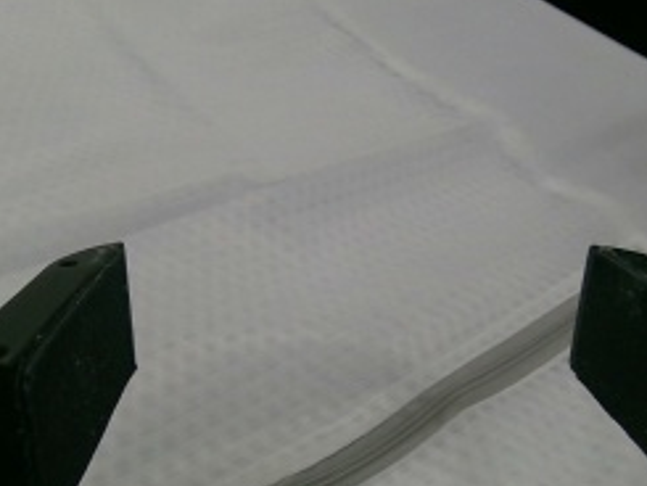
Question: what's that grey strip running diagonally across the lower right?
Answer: it looks like a zipper sewn into the white fabric.

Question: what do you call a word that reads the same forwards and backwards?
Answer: a palindrome

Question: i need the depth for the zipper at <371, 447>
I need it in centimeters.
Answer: 17.7 centimetres

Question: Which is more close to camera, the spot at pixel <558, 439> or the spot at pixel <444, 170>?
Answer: the spot at pixel <558, 439>

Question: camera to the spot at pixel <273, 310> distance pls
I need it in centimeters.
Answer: 20.5 centimetres

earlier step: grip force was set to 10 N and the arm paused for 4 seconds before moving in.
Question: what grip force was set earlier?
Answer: the grip force was set to 10 N.

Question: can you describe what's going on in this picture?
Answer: a white, mesh-like fabric with some creases and a raised seam fills most of the view. a grey zipper-like strip runs diagonally across the lower right. two dark gripper fingers stick in from the left and right edges.

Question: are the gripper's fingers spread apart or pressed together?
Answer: they're spread apart.

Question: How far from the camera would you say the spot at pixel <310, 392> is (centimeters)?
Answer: 18.6 centimetres

